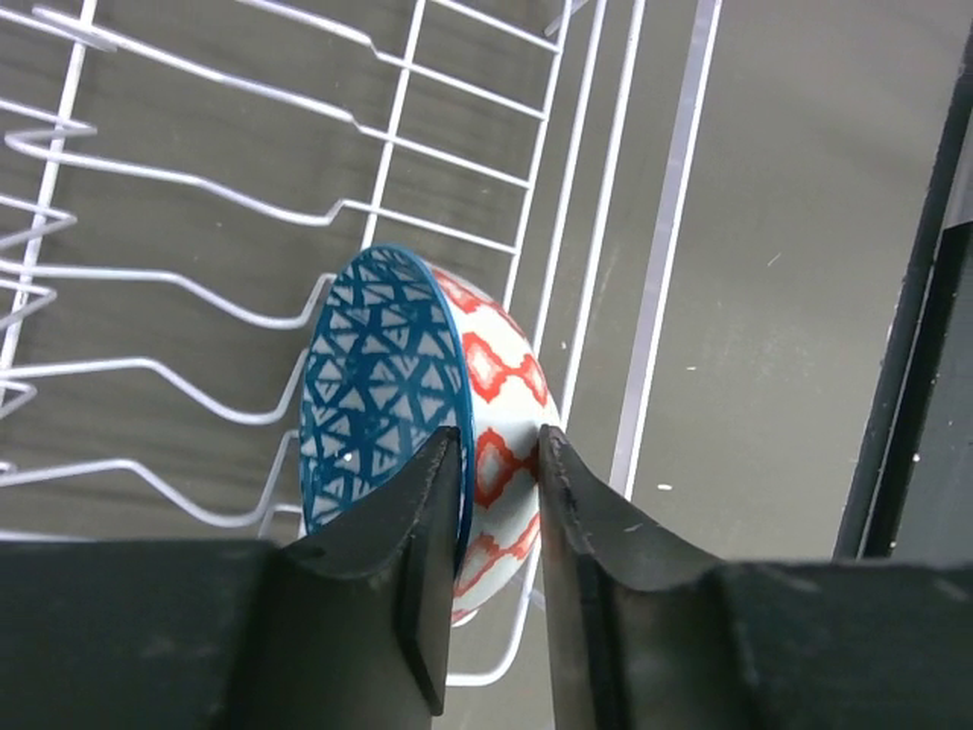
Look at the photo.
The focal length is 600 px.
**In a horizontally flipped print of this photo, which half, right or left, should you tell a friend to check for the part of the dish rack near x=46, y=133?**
Right

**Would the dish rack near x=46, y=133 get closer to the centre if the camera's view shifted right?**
No

